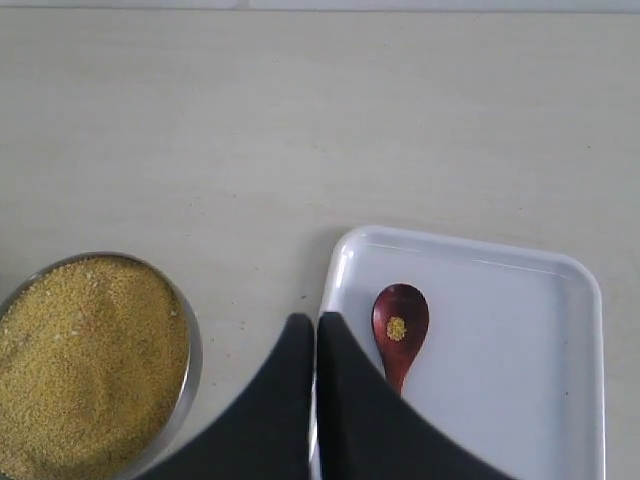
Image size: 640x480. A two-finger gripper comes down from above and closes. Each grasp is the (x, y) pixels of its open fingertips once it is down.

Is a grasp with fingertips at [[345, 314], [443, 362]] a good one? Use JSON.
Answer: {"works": true}

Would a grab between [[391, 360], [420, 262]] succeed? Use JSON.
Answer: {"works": false, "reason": "finger_hits_object"}

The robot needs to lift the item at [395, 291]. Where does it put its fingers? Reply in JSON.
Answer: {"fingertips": [[357, 308], [436, 354]]}

